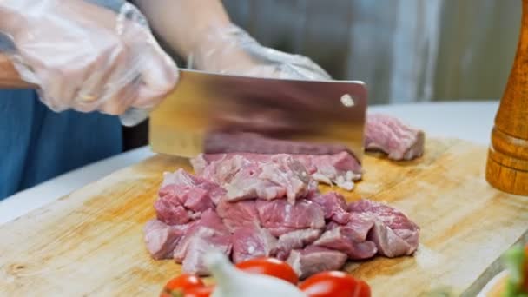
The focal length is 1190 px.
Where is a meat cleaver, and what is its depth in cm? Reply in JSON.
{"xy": [259, 116], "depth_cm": 103.4}
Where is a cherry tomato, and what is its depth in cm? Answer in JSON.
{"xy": [269, 268], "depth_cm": 79.6}
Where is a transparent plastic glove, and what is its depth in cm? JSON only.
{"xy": [249, 56], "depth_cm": 109.3}
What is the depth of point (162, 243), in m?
0.901
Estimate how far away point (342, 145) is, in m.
1.040
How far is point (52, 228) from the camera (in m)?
0.941
